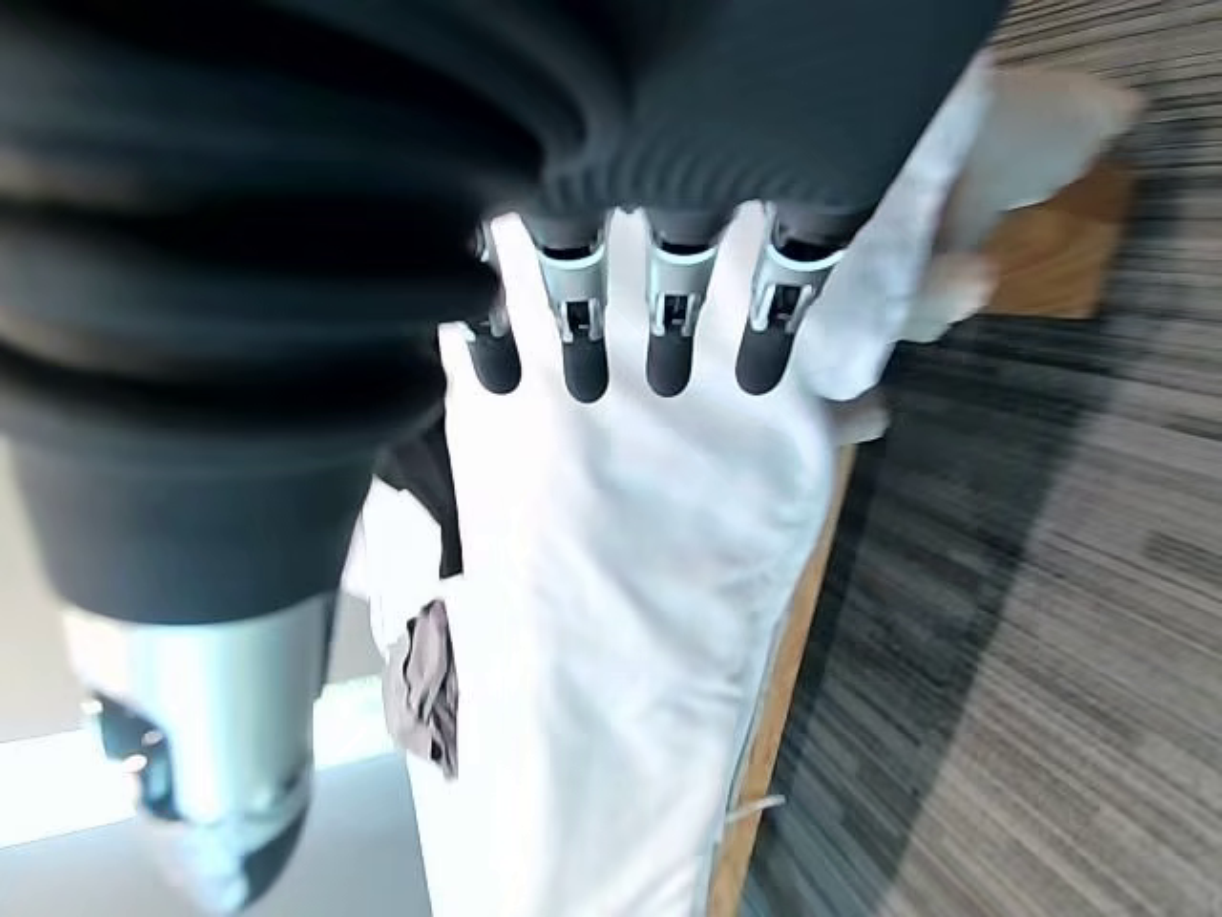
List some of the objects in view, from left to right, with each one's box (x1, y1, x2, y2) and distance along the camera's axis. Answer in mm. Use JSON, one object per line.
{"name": "white cloth", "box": [349, 69, 985, 917], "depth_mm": 441}
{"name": "gray cloth", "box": [382, 600, 458, 779], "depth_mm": 666}

